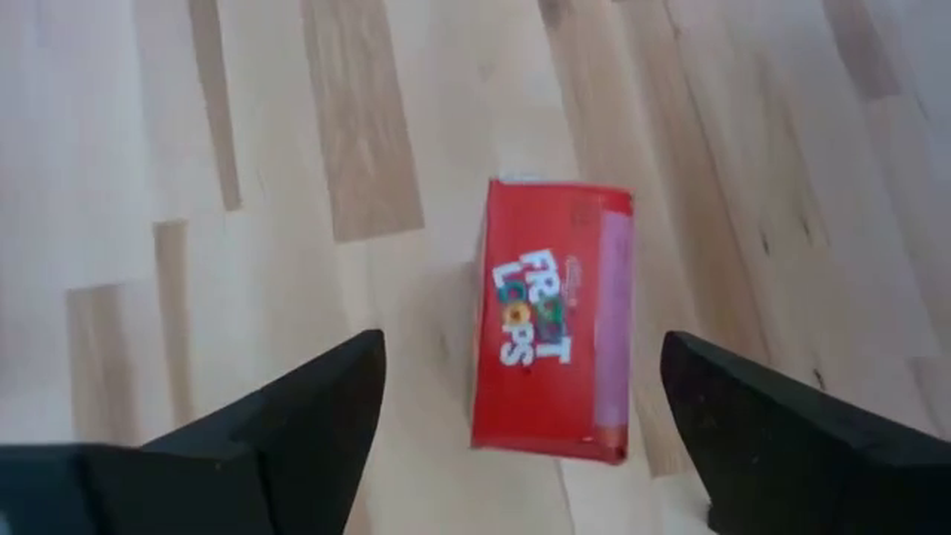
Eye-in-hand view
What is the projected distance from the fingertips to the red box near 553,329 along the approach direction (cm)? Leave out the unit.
0.8
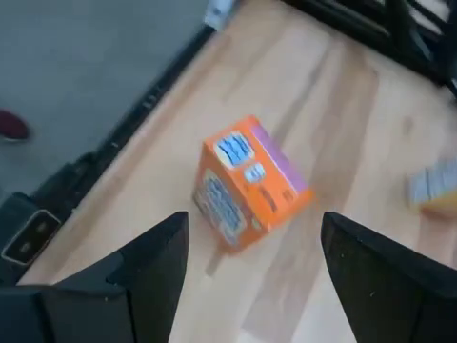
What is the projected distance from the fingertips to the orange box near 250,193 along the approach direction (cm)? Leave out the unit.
8.3
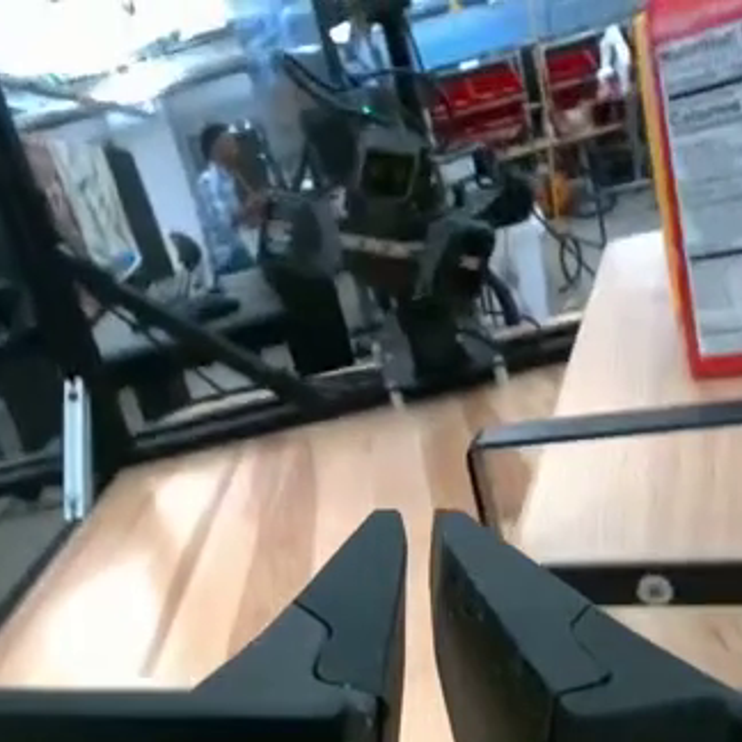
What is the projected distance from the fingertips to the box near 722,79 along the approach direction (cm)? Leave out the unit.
14.5
